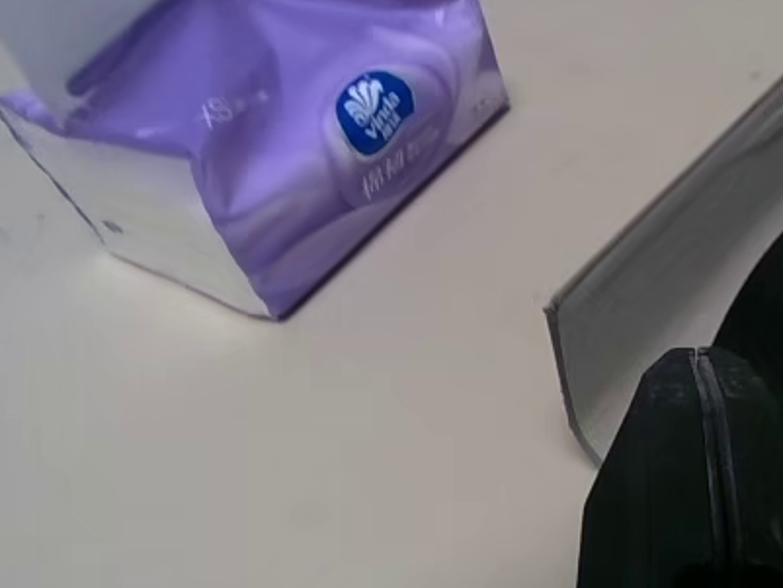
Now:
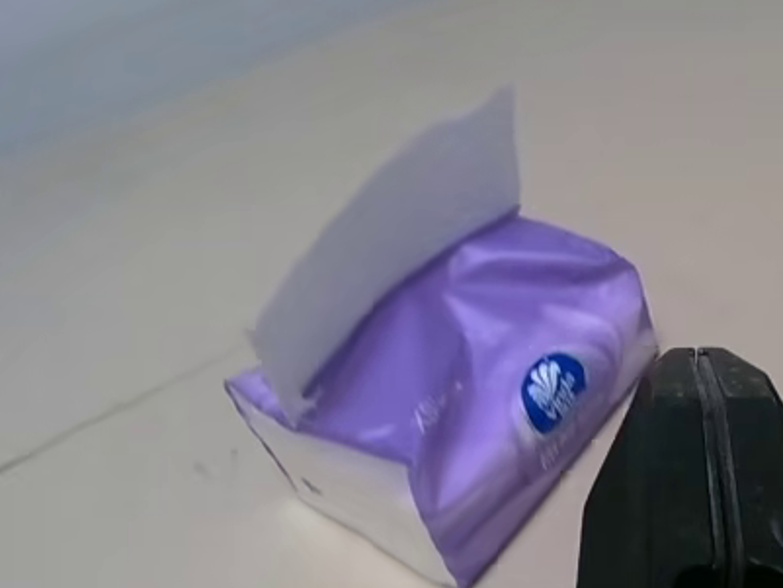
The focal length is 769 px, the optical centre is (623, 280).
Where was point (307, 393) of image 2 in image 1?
[76, 90]
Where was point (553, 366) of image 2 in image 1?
[375, 84]
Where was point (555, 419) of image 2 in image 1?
[377, 139]
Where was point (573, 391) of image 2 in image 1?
[397, 112]
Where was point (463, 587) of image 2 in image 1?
[279, 315]
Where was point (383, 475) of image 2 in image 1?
[168, 178]
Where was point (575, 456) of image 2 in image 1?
[410, 195]
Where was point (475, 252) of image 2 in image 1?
out of view
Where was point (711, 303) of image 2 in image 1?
[571, 64]
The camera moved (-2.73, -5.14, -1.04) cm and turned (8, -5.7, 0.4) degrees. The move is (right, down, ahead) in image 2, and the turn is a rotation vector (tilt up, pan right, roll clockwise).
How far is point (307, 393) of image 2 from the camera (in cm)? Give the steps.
Match in image 1: (76, 90)
Lens distortion: small
Corrected for the turn = (76, 90) rotated by (-8, 5.7, -0.4) degrees = (194, 212)
Parallax in y = 212 - 393 = -181 px
Pixels from centre = 212 - 280 = -68 px
Depth = (focal length · move down - pixels from centre · move ahead) / parallax = (769 · (-5.14) - (-68) · (-1.04)) / (-181) = (-3952.66 - 70.72) / (-181) = -4023.38 / (-181) = 22.2 cm
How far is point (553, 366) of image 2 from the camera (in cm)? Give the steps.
Match in image 1: (375, 84)
Lens distortion: small
Corrected for the turn = (375, 84) rotated by (-8, 5.7, -0.4) degrees = (461, 200)
Parallax in y = 200 - 366 = -166 px
Pixels from centre = 200 - 280 = -80 px
Depth = (focal length · move down - pixels from centre · move ahead) / parallax = (769 · (-5.14) - (-80) · (-1.04)) / (-166) = (-3952.66 - 83.2) / (-166) = -4035.86 / (-166) = 24.3 cm
